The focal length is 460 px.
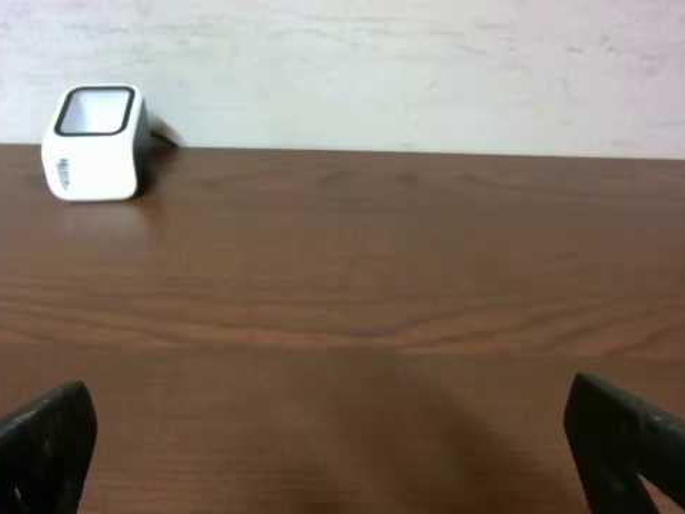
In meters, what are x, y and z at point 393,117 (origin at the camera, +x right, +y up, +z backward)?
(0.061, 0.170, -0.567)

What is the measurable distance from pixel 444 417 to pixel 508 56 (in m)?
0.435

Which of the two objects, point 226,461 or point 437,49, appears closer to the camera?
point 226,461

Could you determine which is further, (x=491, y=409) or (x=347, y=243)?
(x=347, y=243)

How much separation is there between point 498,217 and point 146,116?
393 millimetres

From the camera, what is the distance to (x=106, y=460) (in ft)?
0.777

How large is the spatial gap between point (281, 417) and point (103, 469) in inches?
3.76

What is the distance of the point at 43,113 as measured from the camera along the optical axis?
0.550 m

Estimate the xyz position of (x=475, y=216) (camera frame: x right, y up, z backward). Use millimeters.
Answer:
(131, 40, -462)

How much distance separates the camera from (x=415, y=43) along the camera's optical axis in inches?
20.49

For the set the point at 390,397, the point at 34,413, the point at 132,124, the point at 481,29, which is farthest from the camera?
the point at 481,29

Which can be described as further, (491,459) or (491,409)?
(491,409)

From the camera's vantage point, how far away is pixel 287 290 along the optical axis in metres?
0.357

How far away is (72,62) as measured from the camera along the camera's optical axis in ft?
1.701

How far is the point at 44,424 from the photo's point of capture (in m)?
0.076

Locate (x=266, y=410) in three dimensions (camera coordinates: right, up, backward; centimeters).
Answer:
(-4.4, -8.9, -26.7)

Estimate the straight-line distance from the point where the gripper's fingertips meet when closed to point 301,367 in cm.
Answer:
20.5

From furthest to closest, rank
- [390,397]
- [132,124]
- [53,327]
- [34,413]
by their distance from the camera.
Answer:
[132,124] → [53,327] → [390,397] → [34,413]

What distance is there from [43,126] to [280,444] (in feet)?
1.742

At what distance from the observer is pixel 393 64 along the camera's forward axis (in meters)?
0.532

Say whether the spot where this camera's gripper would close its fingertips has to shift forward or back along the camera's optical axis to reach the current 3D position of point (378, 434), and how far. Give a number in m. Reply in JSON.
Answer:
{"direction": "forward", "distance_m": 0.163}

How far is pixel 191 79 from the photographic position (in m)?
0.534

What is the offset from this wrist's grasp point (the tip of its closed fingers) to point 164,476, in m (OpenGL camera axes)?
(-0.086, -0.077, -0.137)

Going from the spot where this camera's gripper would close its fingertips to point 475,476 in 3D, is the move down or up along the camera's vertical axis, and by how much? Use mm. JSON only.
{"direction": "down", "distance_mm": 78}

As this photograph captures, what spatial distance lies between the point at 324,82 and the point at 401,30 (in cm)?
10.2

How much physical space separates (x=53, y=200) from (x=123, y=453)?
32.6cm

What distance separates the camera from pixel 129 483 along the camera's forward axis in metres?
0.228
